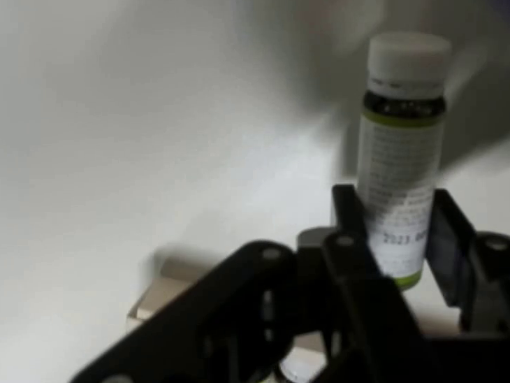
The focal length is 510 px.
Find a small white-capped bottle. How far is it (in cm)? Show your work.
Location: (400, 154)
Edge pixels: (358, 155), (439, 165)
Apparent size = √((439 − 358)² + (165 − 155)²) = 82 px
True size ≈ 2.4 cm
Depth = focal length × true size / apparent size = 510 × 2.4 / 82 = 14.9 cm
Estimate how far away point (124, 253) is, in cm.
21.8
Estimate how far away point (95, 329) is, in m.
0.24
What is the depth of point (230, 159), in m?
0.19
